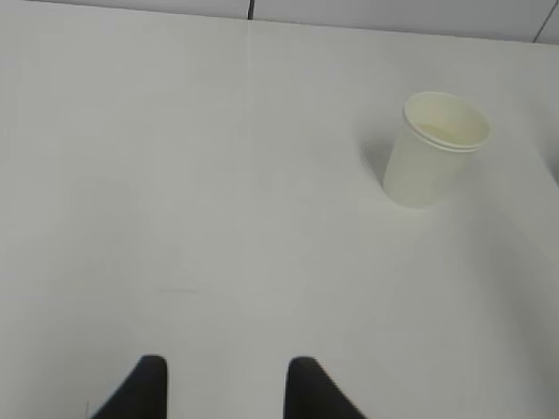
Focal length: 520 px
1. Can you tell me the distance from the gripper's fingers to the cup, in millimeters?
434
